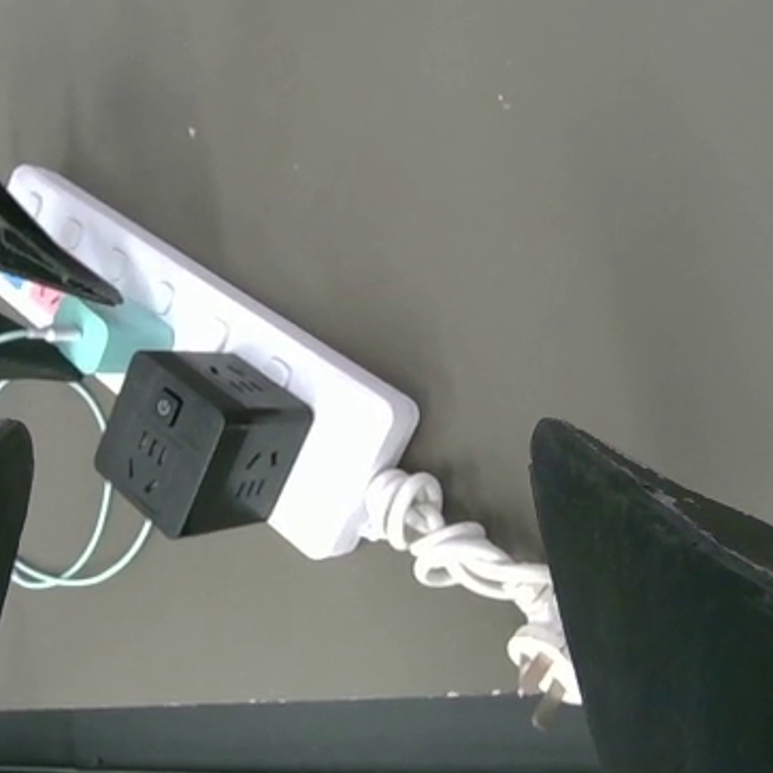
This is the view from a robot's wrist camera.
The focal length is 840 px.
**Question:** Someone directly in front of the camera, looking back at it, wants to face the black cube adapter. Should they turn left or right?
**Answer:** right

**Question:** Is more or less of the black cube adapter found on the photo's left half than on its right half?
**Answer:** more

